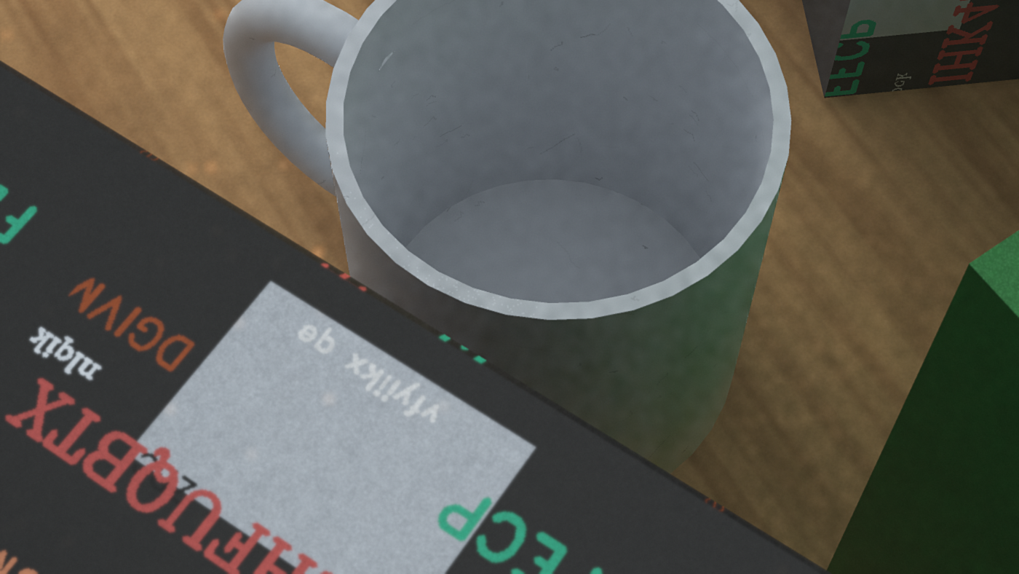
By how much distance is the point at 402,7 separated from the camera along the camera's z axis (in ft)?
1.069

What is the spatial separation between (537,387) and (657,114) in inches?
2.99

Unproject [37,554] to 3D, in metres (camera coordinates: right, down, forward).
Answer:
(-0.039, 0.022, 0.150)

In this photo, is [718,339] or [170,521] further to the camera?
[718,339]

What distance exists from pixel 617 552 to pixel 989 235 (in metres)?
0.271

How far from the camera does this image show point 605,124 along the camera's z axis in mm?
380

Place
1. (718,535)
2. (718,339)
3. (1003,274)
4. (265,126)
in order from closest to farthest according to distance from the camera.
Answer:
1. (718,535)
2. (1003,274)
3. (718,339)
4. (265,126)

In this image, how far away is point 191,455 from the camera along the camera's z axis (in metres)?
0.154

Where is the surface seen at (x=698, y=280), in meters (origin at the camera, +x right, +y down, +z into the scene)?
(0.031, -0.001, 0.297)

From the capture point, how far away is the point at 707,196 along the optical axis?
0.373 meters

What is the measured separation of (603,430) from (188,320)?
18.4cm

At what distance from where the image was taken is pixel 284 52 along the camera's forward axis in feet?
1.390

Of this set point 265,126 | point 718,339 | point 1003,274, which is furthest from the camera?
point 265,126

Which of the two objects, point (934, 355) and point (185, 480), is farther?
point (934, 355)

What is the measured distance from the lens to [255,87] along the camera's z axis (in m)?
0.365

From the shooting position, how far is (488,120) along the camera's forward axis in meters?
0.377

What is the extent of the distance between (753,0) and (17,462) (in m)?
0.305

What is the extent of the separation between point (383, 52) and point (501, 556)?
0.193 m

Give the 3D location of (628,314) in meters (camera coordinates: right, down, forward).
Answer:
(0.019, 0.004, 0.295)

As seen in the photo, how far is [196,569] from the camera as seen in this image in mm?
149

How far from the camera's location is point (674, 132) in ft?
1.208

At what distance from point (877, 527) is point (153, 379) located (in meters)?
0.144

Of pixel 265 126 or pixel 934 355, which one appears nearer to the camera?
pixel 934 355
